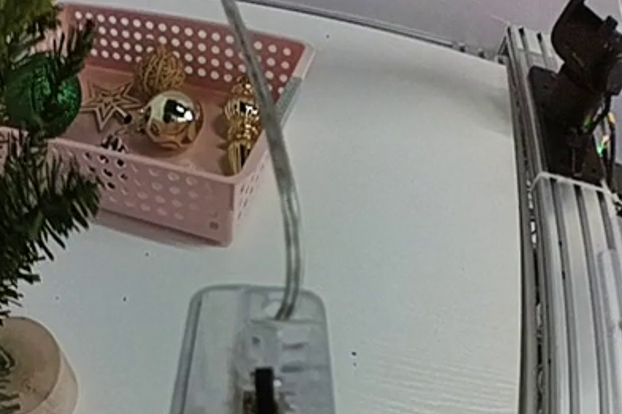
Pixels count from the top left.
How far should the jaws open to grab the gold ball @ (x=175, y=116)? 5.3cm
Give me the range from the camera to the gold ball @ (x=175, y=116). 47.6cm
